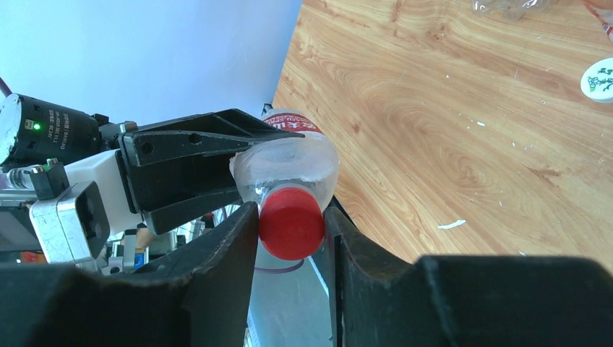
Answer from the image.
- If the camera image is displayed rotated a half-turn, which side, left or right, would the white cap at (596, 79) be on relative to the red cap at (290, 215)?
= left
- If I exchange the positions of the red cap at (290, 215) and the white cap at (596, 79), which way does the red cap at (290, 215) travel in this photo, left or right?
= right
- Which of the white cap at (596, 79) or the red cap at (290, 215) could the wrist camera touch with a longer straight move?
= the white cap
